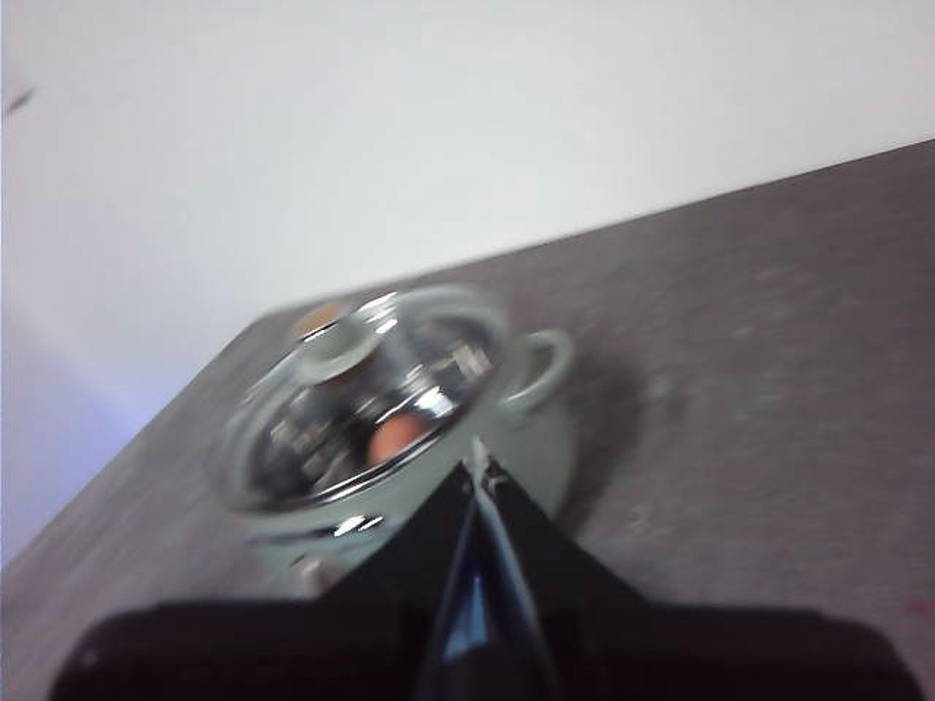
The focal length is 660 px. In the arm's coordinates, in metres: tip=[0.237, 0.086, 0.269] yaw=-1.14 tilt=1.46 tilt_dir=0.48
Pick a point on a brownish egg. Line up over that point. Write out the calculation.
Brownish egg: at (389, 437)
Where the gripper would land: below the image
Error right in the image ≈ -0.138 m
Error up in the image ≈ 0.297 m
Image right, in the arm's axes = (cos(yaw), sin(yaw)) = (cos(-1.14), sin(-1.14)) = (0.418, -0.909)
Image up, in the arm's axes = (-sin(yaw), cos(yaw)) = (0.909, 0.418)
Move = error right × image right + error up × image up = -0.138 × (0.418, -0.909) + 0.297 × (0.909, 0.418) = (0.212, 0.250) m
Target = tip + move = (0.237, 0.086) + (0.212, 0.250) = (0.449, 0.336) m
Length of the move = √(0.212² + 0.250²) = 0.328 m
Lined up before the move (within 0.02 m)? 0.328 ≥ 0.02, so no
